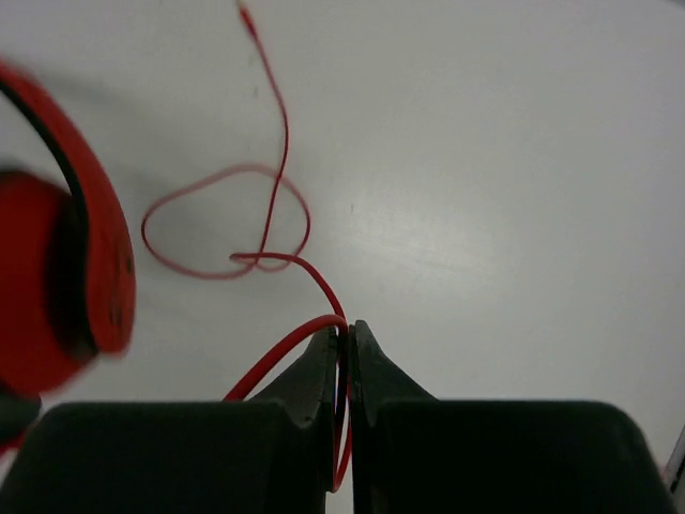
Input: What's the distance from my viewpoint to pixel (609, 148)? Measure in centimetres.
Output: ~40.5 centimetres
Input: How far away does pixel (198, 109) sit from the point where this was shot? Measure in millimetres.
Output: ~364 millimetres
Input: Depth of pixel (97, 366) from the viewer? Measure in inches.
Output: ~15.3 inches
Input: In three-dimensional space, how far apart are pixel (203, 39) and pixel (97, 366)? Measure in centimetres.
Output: ~31.0 centimetres
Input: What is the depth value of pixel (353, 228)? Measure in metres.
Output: ~0.391 metres
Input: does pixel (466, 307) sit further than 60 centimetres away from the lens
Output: no
